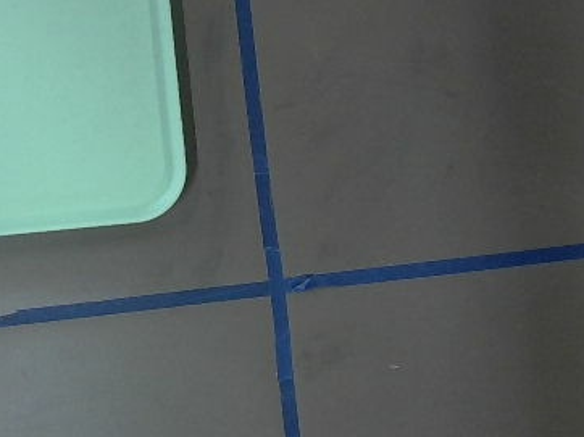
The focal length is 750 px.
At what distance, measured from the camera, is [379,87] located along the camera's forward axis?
50.2 cm

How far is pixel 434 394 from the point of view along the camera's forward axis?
0.52m

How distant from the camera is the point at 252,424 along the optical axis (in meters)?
0.51

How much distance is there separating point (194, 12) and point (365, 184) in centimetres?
16.1

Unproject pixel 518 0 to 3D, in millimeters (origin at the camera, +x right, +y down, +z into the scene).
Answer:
(149, -144, 505)

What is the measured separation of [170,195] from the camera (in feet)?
1.61

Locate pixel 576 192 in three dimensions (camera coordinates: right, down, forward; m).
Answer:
(0.189, -0.018, 0.516)

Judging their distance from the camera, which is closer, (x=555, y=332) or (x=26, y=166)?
(x=26, y=166)

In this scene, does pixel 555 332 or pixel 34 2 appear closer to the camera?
pixel 34 2

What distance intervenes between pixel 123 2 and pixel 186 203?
140mm

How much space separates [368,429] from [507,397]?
96 millimetres

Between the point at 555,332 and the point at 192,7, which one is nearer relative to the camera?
the point at 192,7

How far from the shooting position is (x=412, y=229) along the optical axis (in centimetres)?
50.9

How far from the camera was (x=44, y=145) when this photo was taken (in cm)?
48.5

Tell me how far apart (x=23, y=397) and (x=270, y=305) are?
0.18 m

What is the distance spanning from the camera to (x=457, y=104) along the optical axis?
50.6 cm

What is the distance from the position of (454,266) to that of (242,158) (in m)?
0.16

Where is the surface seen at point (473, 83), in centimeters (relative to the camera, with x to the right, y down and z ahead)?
(12.0, -9.0, 50.6)

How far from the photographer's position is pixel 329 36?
0.50 m

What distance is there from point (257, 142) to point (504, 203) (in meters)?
0.17

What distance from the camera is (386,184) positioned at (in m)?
0.51
